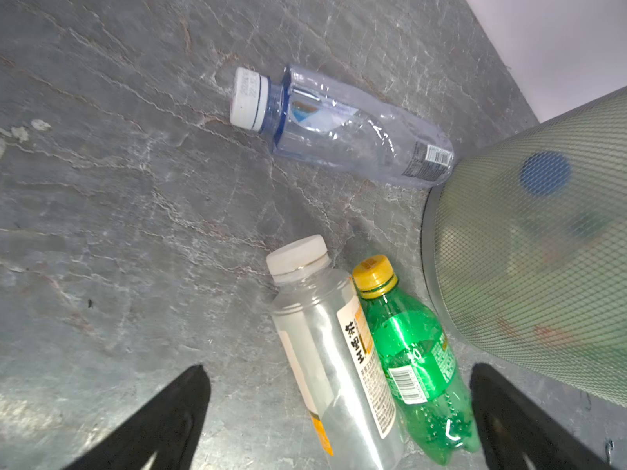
Before grasping the white cap at (251, 84), what lateral and vertical alignment move is needed?
Answer:
Left by 4.6 centimeters / up by 9.0 centimeters.
Sideways distance, fingertips to the green bottle?
Answer:
Right by 7.0 centimeters.
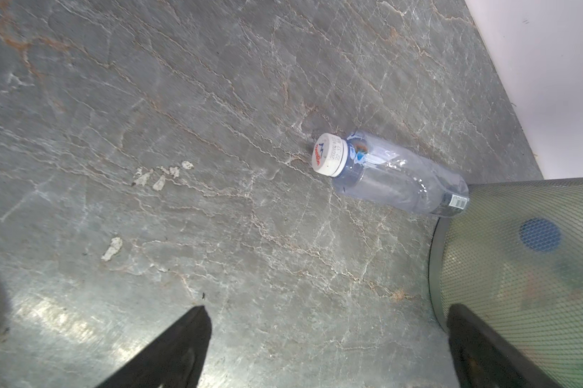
Before grasping the bottle, what lateral and vertical alignment move is needed?
Answer:
Right by 4.4 centimeters / up by 1.0 centimeters.
Sideways distance, fingertips to the white cap?
Answer:
Right by 0.7 centimeters.
